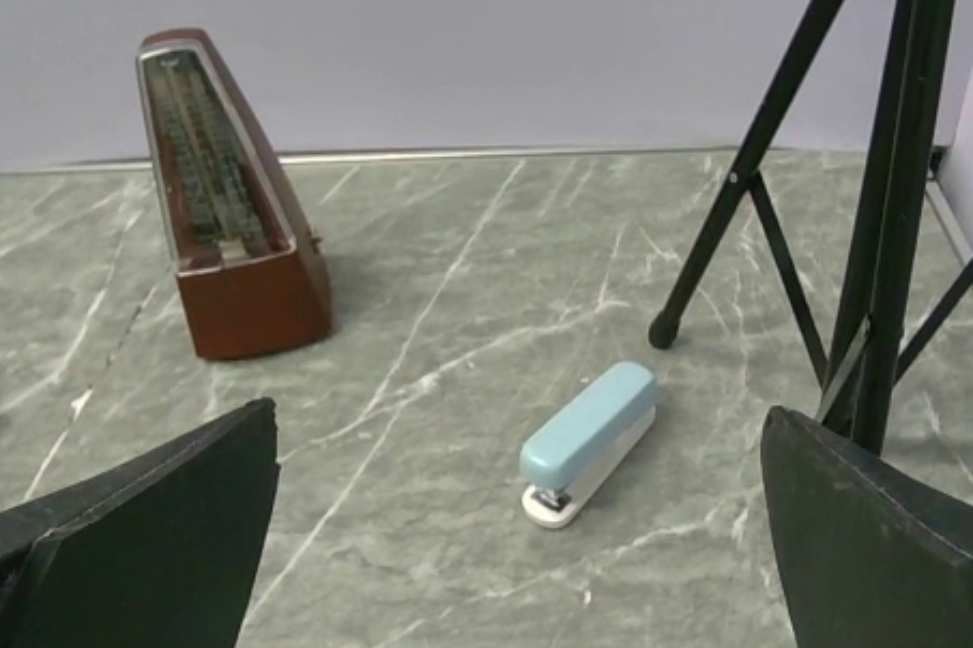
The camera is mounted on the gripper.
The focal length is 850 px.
[INFO] forward gap from fingertips along the gripper's pointing direction to the brown wooden metronome: 308 millimetres
[INFO] the brown wooden metronome side relative to gripper (left/right): Left
[INFO] gripper advance needed to reach the light blue stapler at (570, 455): 146 millimetres
[INFO] the light blue stapler at (570, 455) lateral side vs the fingertips: Right
